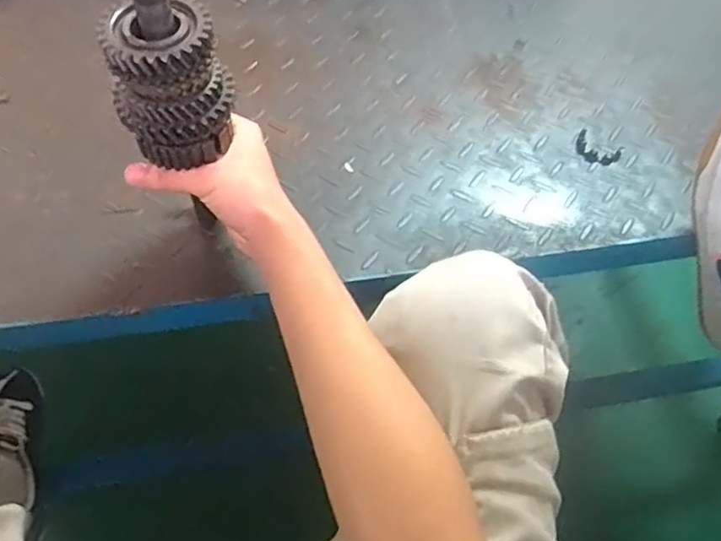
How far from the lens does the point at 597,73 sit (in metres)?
0.665

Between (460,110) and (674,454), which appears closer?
(460,110)

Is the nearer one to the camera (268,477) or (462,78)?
(462,78)

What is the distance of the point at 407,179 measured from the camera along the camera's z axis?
0.574m

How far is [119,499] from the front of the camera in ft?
2.811

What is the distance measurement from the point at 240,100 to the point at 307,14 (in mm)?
158

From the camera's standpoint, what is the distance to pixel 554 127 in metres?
0.617

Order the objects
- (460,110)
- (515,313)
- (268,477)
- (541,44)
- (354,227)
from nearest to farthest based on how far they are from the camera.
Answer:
(515,313), (354,227), (460,110), (541,44), (268,477)

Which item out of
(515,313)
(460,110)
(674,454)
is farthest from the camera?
(674,454)

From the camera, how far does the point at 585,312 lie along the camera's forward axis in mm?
1273

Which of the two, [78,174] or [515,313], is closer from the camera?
[515,313]

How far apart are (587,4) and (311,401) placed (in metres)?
0.604

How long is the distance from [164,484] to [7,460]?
0.215 m

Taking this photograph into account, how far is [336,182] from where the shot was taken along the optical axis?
0.570 meters

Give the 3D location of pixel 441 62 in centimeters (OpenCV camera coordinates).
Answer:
(8.7, -22.3, 66.3)

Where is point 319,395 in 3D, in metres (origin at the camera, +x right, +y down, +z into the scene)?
(-0.026, 0.079, 0.392)

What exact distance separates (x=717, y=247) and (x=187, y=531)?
0.720 m

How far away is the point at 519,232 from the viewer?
21.42 inches

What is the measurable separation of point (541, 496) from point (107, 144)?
472mm

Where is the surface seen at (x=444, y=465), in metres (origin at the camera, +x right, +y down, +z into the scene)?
(0.048, 0.112, 0.357)

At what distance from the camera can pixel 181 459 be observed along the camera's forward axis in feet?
2.854

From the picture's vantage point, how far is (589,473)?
1360 mm

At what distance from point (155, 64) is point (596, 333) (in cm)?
113.3
